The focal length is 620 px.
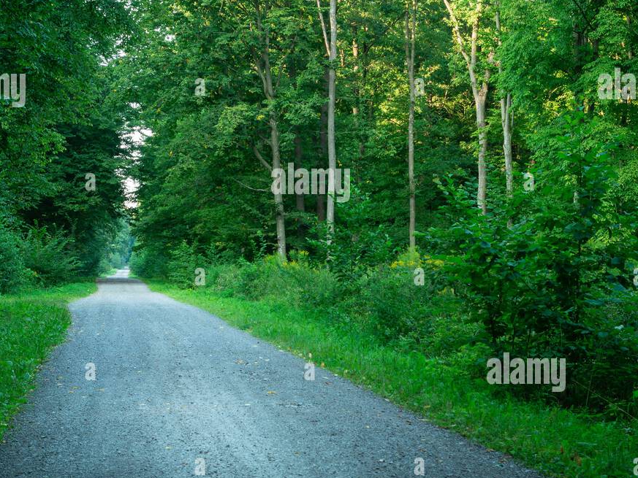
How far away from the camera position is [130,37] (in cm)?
1849

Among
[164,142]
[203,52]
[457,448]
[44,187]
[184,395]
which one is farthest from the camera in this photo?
[164,142]

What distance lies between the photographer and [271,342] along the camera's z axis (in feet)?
43.3

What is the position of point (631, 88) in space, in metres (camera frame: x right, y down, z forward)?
(9.95, -4.80, 19.59)

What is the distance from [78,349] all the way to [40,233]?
23138 mm

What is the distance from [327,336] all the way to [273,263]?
10.5 metres

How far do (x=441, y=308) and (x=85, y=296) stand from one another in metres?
21.4

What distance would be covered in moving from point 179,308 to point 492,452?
53.8ft

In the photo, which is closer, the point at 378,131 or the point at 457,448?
the point at 457,448

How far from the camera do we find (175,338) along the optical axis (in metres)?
13.5

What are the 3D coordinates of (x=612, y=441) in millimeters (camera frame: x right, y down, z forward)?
(2842, 1960, 6093)

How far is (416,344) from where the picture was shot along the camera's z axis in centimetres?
1107

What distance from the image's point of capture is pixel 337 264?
1571 cm

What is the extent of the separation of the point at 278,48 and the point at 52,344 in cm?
2007

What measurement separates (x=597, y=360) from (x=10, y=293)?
21.8 metres

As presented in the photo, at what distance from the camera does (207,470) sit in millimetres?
5301

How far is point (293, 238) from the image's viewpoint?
32442mm

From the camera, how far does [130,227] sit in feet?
152

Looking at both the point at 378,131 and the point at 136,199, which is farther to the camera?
the point at 136,199

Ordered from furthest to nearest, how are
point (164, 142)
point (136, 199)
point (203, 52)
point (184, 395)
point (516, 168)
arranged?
point (136, 199) → point (164, 142) → point (203, 52) → point (516, 168) → point (184, 395)

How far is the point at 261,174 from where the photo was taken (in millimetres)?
31098

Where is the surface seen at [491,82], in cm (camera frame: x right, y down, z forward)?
(756, -690, 2689)

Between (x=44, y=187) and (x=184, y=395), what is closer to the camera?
(x=184, y=395)
